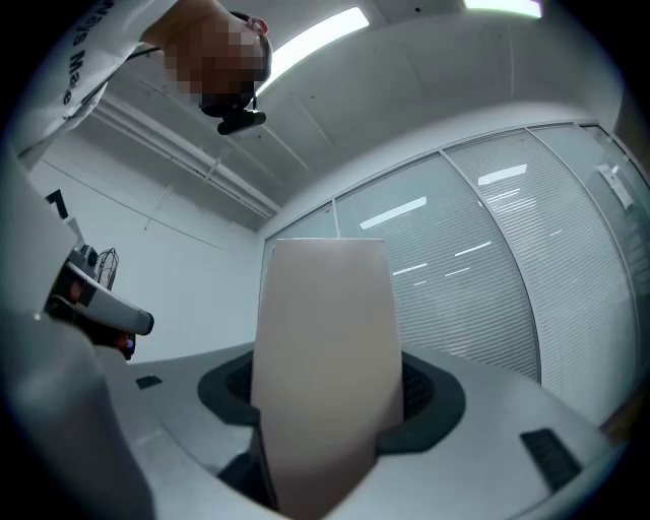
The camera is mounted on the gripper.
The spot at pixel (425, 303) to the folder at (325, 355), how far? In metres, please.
Looks like 0.953 metres.

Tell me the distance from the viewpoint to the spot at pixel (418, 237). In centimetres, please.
The spot at pixel (418, 237) sits about 93.7 centimetres away.

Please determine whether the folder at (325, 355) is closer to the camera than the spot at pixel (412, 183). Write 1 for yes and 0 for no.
1

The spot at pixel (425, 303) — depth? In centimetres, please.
Estimated at 79.5 centimetres.

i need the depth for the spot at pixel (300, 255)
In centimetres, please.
8.5 centimetres or so.

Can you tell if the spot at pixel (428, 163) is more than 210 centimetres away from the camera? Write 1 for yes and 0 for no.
0

